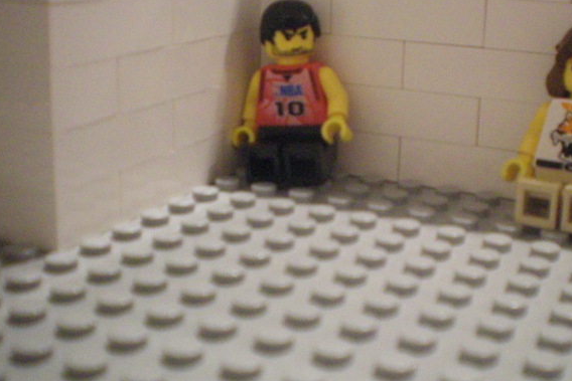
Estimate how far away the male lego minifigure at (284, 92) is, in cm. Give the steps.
Opposite edges: (304, 1), (257, 182)
Physical span ≈ 3.7 cm
Apparent span = √((304 − 257)² + (182 − 1)²) = 187 px
Focal length ≈ 880 px
Distance = focal length × physical span / apparent span = 880 × 3.7 / 187 = 17.4 cm
